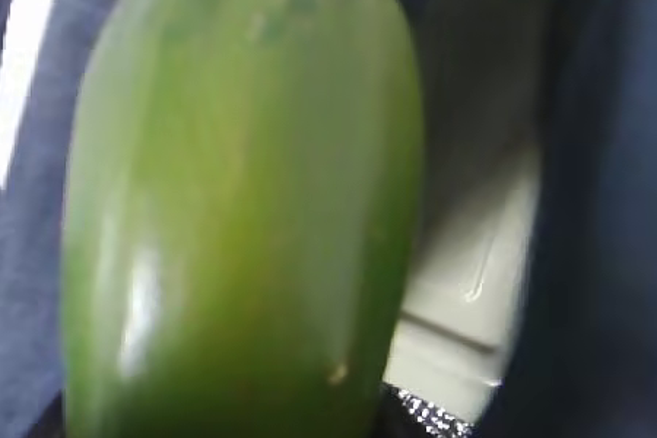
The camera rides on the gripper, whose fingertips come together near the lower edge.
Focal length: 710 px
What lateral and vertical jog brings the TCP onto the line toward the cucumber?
2 mm right / 55 mm up

